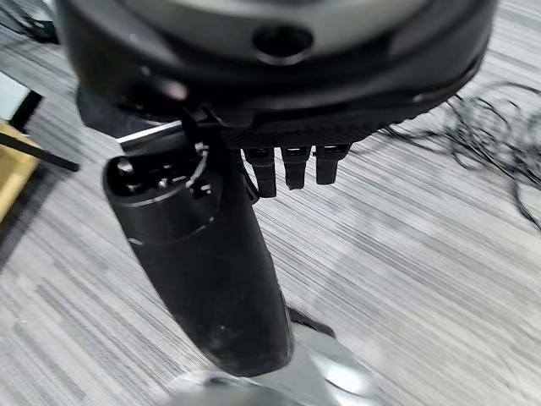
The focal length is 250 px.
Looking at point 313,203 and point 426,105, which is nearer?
point 426,105

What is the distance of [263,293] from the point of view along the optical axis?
86 millimetres

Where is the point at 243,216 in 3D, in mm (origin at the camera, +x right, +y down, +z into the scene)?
(-8, 2, 74)

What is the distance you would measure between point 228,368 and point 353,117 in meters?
0.109

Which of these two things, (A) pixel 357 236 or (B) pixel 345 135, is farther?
(A) pixel 357 236

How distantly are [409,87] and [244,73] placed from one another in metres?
0.035

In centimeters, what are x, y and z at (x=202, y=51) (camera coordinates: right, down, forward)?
(-1.2, -2.8, 4.5)

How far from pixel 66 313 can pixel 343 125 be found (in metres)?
0.895

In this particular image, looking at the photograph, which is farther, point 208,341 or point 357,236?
point 357,236

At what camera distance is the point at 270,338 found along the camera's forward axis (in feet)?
0.343

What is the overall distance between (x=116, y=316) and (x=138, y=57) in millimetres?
766

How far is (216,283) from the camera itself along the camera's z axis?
74 millimetres

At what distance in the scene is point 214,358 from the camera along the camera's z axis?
0.338ft

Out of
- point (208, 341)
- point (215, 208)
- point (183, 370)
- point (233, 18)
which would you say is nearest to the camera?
point (233, 18)

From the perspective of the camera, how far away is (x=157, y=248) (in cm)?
6.2

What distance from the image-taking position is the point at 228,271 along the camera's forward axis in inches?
2.90

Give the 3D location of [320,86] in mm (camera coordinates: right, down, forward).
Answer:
(10, -24, 51)

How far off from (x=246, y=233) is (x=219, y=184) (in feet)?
0.057

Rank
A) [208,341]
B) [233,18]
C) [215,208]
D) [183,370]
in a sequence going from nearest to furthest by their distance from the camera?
[233,18] → [215,208] → [208,341] → [183,370]

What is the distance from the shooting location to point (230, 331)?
90mm

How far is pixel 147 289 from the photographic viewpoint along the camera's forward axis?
2.116 feet

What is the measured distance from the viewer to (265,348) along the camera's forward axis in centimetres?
10.6

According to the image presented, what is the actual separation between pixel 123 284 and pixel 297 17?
76.6 cm
